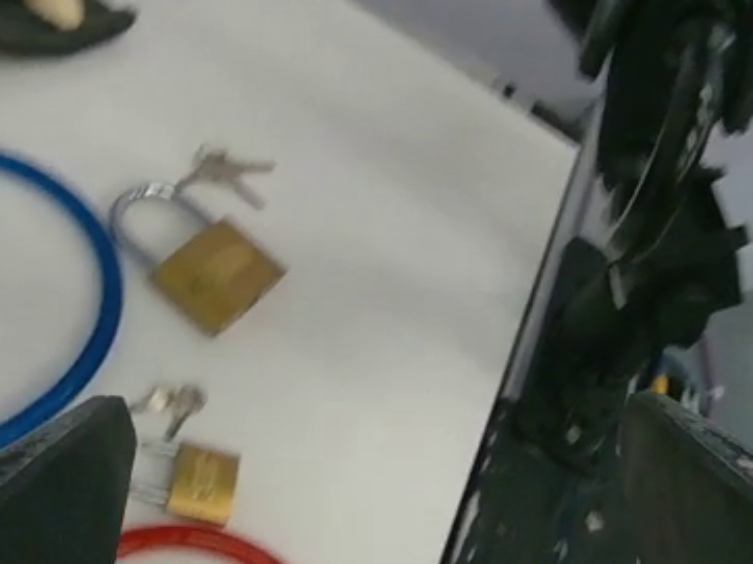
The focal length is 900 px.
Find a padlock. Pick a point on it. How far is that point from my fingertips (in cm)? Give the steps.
Where the fingertips would meet: pixel (376, 410), depth ≈ 14.9 cm
Padlock: pixel (217, 273), depth ≈ 51.1 cm
Ahead = object depth - fingertip depth = 51.1 - 14.9 = 36.2 cm
Right of the fingertips ≈ -9.5 cm
Down from the fingertips ≈ -3.2 cm
Straight-line distance = sqrt(ahead^2 + right^2 + down^2) = sqrt(36.2^2 + (-9.5)^2 + (-3.2)^2) = 37.6 cm
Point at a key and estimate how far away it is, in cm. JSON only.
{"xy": [217, 169], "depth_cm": 56.9}
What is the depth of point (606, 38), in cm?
20.9
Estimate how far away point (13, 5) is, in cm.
56.1
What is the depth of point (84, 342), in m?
0.465
